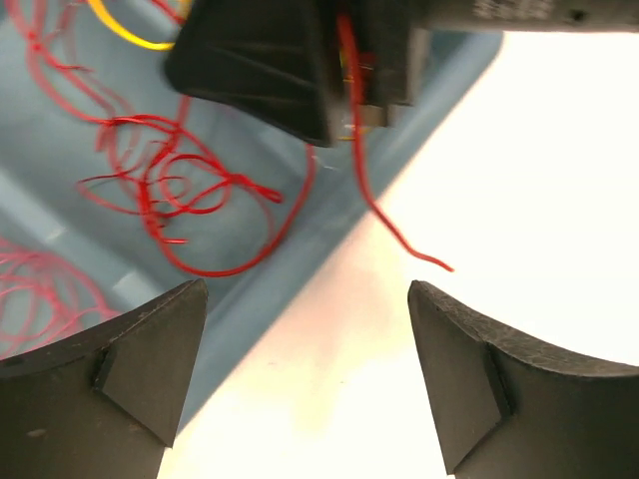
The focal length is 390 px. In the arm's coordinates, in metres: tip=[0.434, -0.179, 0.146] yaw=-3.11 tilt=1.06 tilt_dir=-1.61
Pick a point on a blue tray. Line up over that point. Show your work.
Blue tray: at (47, 154)
Spot straight below the gripper: (301, 292)
Offset right in the picture ≈ -0.161 m
Offset up in the picture ≈ 0.092 m
Picture right, in the arm's axes = (cos(yaw), sin(yaw)) = (cos(-3.11), sin(-3.11)) = (-1.000, -0.032)
Picture up, in the arm's axes = (-sin(yaw), cos(yaw)) = (0.032, -1.000)
Move = offset right × picture right + offset up × picture up = -0.161 × (-1.000, -0.032) + 0.092 × (0.032, -1.000) = (0.164, -0.087) m
Target = tip + move = (0.434, -0.179) + (0.164, -0.087) = (0.598, -0.266) m
Distance to move = √(0.164² + (-0.087)²) = 0.186 m
Lined up before moving (within 0.02 m)? 0.186 ≥ 0.02, so no
